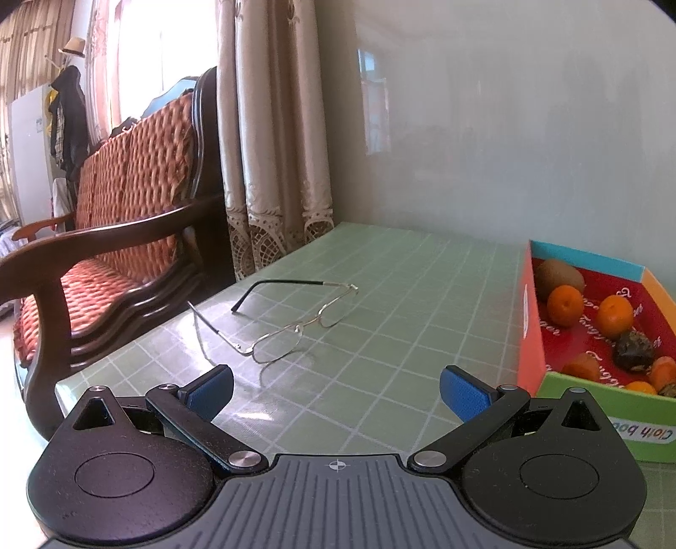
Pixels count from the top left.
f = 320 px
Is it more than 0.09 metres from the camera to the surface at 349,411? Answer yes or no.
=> Yes.
